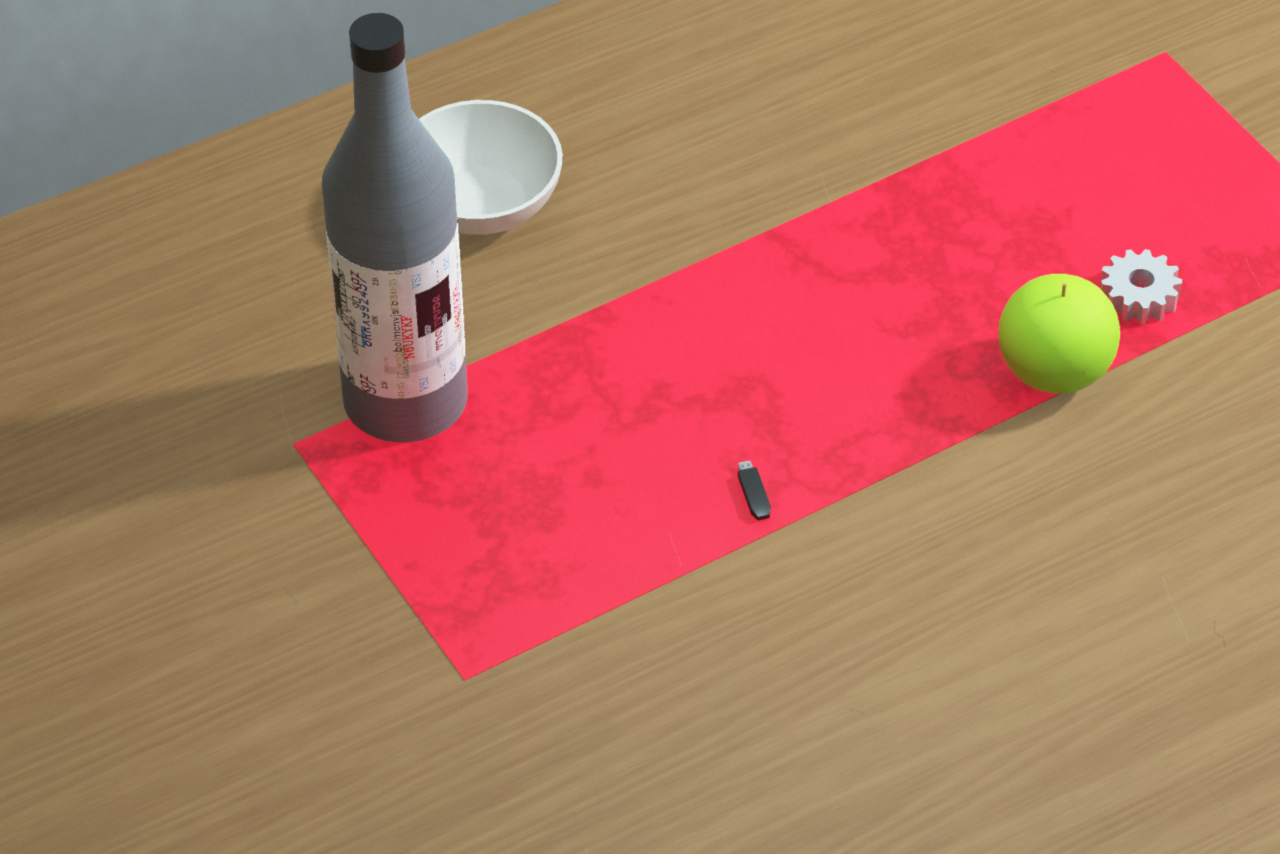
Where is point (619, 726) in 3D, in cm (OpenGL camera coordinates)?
(-1.2, -16.9, -214.0)

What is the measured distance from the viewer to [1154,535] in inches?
87.76

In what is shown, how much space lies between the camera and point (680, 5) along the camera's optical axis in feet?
8.309

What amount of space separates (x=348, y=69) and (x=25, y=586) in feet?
2.074

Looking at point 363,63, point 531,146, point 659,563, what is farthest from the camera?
point 531,146

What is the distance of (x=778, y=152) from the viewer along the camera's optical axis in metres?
2.441

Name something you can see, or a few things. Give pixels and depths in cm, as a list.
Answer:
- bottle (393, 253): 215.5 cm
- plug (754, 491): 224.4 cm

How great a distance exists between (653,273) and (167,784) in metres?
0.476

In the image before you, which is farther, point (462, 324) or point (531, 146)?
point (531, 146)

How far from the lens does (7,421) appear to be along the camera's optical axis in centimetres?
229.3

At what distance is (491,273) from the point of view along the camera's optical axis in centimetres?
237.2

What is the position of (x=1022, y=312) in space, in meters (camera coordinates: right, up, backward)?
(0.229, 0.068, -2.265)

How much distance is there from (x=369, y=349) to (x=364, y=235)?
0.097 m

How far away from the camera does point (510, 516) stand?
2241mm

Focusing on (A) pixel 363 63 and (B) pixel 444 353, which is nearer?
(A) pixel 363 63

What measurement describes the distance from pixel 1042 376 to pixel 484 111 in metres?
0.410

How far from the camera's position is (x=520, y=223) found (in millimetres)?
2374

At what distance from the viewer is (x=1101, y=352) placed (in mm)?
2263
